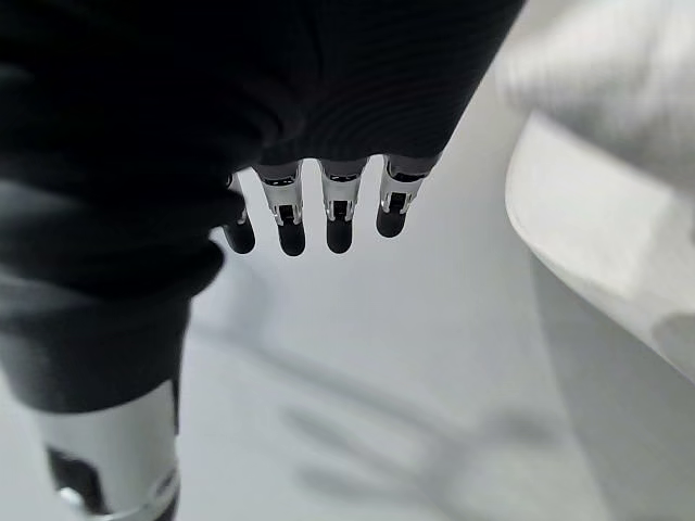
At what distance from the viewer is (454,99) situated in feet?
0.233

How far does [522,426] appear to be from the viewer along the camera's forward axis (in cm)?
49.3

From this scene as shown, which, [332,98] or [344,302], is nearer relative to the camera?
[332,98]

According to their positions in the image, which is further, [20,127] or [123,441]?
[123,441]

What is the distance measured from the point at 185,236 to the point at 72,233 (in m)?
0.018

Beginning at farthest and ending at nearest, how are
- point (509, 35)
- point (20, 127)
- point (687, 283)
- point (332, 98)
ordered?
point (509, 35), point (687, 283), point (332, 98), point (20, 127)

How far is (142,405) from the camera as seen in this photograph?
0.086 meters

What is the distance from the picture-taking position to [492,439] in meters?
0.498

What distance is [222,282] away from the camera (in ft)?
1.703

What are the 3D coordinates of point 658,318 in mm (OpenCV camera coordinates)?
(245, 31, 255)

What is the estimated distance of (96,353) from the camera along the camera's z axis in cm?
7.0

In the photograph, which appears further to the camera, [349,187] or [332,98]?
[349,187]

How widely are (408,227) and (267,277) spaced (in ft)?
0.721

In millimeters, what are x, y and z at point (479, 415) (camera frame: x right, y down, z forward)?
(214, 200, 497)

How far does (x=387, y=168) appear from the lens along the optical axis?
0.405 feet

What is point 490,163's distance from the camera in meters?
0.464

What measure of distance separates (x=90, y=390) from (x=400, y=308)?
17.79 inches

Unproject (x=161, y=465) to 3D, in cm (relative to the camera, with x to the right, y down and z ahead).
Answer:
(-4.9, 5.4, 9.9)

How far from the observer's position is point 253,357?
1.723 feet

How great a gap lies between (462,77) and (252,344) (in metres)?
0.502

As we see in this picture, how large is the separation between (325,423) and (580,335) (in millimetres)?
379

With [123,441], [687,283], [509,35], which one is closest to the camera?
[123,441]
